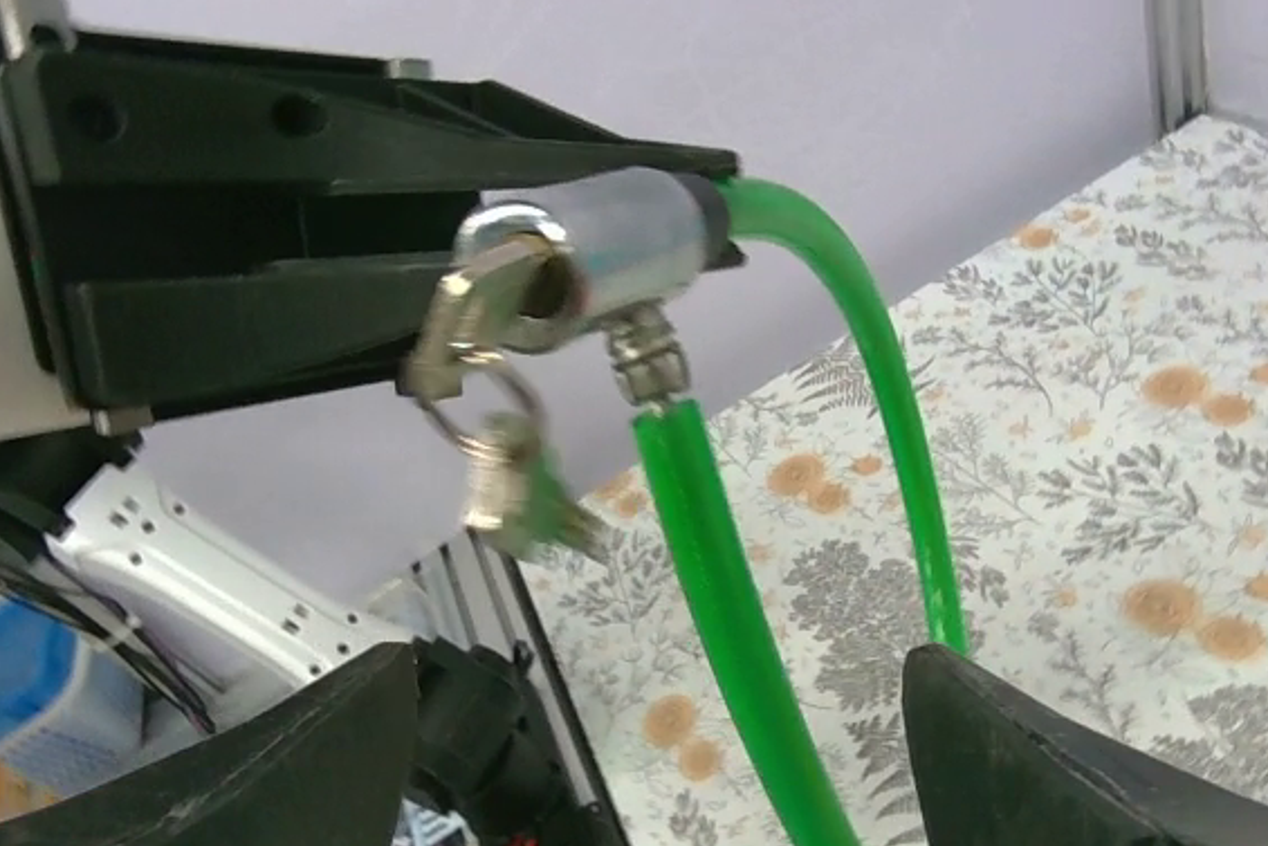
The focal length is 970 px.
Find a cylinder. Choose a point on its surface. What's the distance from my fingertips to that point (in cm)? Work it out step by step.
Where the fingertips would meet: pixel (659, 665), depth ≈ 14.9 cm
Cylinder: pixel (631, 225), depth ≈ 14.2 cm
Ahead = object depth - fingertip depth = 14.2 - 14.9 = -0.7 cm
Right of the fingertips ≈ -0.4 cm
Down from the fingertips ≈ -6.5 cm
Distance = √(ahead² + right² + down²) = √((-0.7)² + (-0.4)² + (-6.5)²) = 6.5 cm
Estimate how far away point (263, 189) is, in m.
0.18
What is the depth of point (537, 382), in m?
0.82
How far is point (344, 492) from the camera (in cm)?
80.9
